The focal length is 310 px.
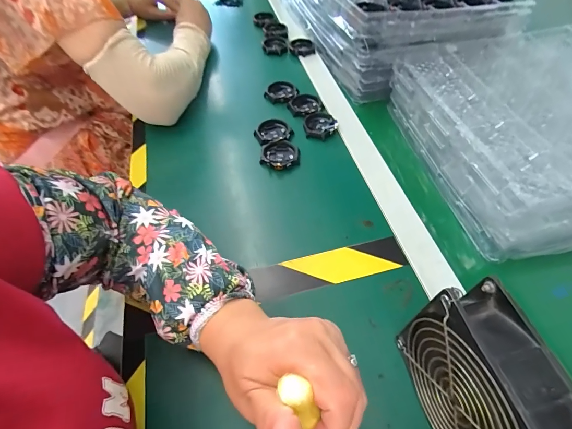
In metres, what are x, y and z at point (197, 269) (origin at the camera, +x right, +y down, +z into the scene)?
(-0.069, 0.043, 0.242)

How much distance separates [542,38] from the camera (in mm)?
485

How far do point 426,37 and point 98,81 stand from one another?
1.585ft

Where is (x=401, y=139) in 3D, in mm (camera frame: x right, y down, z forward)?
(190, -122, 501)

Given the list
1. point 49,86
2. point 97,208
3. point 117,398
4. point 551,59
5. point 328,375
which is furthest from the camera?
point 49,86

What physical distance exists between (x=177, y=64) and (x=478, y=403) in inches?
20.78

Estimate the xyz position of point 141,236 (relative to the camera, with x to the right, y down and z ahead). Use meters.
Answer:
(-0.124, 0.019, 0.270)

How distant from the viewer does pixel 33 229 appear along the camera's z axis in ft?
0.711

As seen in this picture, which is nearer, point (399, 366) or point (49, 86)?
point (399, 366)

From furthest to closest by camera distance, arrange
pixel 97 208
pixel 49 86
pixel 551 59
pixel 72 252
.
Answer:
pixel 49 86 > pixel 551 59 > pixel 97 208 > pixel 72 252

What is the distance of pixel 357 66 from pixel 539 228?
340mm

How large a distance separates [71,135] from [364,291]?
0.646 meters

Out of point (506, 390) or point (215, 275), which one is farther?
point (215, 275)

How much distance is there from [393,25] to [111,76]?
40.4cm

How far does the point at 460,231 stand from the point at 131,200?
373 mm

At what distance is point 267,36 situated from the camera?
671mm

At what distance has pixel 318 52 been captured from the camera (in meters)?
0.623

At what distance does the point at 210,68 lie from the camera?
584 mm

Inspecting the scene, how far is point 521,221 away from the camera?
0.309 m

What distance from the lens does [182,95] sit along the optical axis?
1.640ft

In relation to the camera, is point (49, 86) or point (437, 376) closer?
point (437, 376)

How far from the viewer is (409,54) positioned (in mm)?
488

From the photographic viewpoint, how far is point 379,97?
517mm
